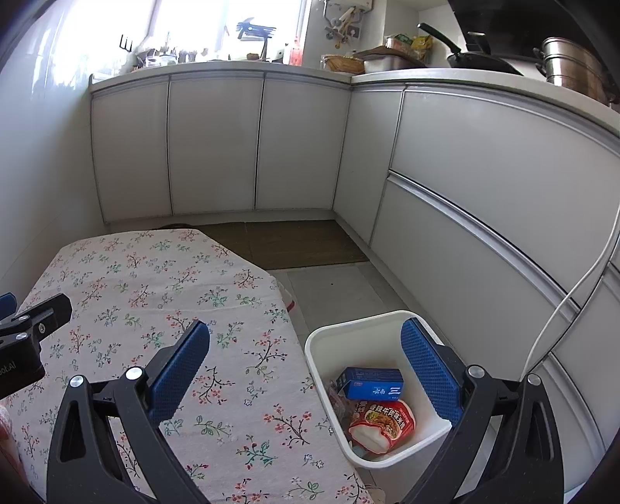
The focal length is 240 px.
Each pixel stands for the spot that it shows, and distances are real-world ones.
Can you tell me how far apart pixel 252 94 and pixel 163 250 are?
29.26 inches

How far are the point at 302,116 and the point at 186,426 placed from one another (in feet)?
3.56

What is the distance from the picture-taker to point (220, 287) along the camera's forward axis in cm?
39.3

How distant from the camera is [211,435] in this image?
7.56 inches

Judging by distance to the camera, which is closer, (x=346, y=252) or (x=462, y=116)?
(x=462, y=116)

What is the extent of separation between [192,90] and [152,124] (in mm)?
216

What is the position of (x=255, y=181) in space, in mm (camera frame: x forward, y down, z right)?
(1028, -341, -225)

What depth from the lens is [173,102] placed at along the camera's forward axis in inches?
27.91

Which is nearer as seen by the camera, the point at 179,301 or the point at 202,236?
the point at 179,301

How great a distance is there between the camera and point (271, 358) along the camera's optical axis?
0.29 metres

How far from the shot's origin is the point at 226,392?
244mm

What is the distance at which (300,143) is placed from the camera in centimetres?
98.5

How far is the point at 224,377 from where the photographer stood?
260 mm

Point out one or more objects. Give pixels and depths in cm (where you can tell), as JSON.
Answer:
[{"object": "blue box", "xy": [370, 384], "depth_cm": 36.5}, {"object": "pan", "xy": [465, 54]}, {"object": "white bin", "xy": [322, 349], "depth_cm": 34.7}, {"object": "brown mat", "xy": [295, 242], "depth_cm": 105.6}, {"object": "white cable", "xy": [559, 306]}, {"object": "red noodle packet", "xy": [382, 427], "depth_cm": 31.5}]

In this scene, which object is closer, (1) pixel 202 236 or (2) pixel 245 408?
(2) pixel 245 408

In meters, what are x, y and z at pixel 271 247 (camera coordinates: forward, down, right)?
(1.000, -0.037, -0.143)

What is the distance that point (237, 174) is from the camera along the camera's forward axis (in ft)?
3.23

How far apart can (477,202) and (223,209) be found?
1.00 meters
